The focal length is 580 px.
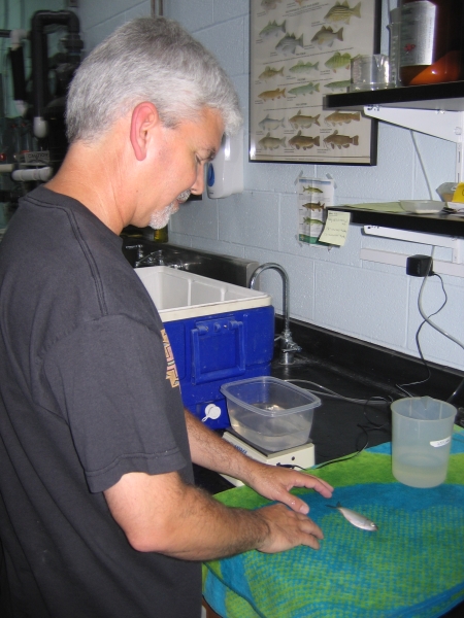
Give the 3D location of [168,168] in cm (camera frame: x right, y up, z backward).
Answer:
(-9, 21, -85)

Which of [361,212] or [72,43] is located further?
[72,43]

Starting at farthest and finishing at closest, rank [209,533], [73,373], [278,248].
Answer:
[278,248] > [209,533] > [73,373]

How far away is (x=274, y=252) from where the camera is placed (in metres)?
2.05

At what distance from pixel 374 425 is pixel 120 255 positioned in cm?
94

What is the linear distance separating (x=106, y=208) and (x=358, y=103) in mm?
700

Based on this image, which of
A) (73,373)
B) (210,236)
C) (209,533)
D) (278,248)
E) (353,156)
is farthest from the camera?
(210,236)

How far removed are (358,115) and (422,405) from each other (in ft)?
2.67

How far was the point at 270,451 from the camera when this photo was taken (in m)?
1.30

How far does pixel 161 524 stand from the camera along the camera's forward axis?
2.38 ft

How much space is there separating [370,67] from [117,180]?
827mm

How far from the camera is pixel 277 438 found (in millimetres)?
1346

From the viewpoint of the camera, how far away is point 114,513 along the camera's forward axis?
0.71m

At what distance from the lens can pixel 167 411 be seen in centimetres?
85

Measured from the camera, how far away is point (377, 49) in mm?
1530

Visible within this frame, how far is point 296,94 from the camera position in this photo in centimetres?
183

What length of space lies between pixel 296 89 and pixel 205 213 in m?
0.72

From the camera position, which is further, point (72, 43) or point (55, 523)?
point (72, 43)

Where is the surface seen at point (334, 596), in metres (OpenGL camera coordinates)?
(0.15, -0.43, -0.87)

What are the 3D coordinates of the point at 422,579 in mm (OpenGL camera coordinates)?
(295, -420, -907)

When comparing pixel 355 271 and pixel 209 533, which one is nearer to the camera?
pixel 209 533

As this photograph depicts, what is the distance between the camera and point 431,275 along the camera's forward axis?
59.4 inches

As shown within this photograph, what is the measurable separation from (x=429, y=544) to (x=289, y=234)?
118 cm
